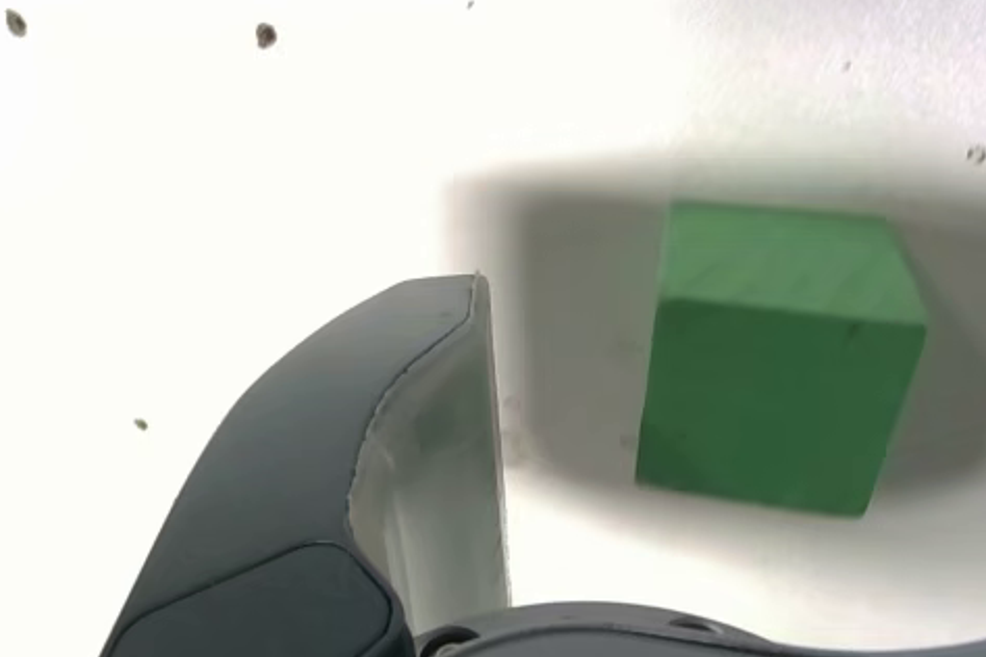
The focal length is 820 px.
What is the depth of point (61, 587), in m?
0.289
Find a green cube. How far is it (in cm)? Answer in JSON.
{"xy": [789, 325], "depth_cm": 12.3}
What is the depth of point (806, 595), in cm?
20.5
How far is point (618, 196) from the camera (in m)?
0.159
